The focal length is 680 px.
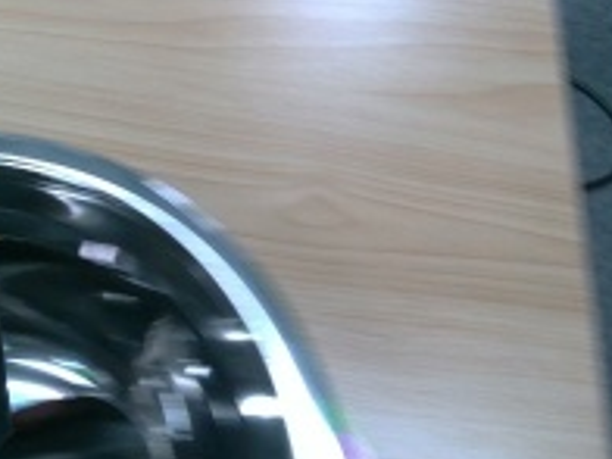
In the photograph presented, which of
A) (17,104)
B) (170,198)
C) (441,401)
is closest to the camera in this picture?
(170,198)

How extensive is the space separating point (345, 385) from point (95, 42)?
5.25 inches

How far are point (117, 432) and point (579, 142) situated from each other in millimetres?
1089

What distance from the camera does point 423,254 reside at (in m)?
0.192

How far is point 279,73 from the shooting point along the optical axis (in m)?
0.219

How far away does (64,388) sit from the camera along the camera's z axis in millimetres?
142

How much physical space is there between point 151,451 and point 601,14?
1343 mm

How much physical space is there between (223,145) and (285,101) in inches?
1.04

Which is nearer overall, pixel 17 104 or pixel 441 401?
pixel 441 401

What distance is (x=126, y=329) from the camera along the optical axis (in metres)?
0.137

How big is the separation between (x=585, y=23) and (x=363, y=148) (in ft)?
3.939

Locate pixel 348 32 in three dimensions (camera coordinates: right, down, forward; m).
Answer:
(0.014, -0.066, 0.234)

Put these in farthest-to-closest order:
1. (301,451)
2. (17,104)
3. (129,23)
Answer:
(129,23)
(17,104)
(301,451)

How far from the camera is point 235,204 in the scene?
191 millimetres

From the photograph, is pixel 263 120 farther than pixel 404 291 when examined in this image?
Yes

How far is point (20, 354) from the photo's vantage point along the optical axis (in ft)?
0.471

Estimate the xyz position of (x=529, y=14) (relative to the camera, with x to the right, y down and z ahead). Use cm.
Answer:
(8.0, -7.8, 25.3)

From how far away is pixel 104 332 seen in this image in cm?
14.0

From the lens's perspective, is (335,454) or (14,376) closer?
(335,454)

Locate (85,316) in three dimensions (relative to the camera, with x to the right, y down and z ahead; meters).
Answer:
(-0.046, 0.018, 0.140)

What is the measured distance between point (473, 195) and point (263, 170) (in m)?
0.062

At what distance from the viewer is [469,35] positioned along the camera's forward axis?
0.793ft

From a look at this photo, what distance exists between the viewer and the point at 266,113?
0.210 meters
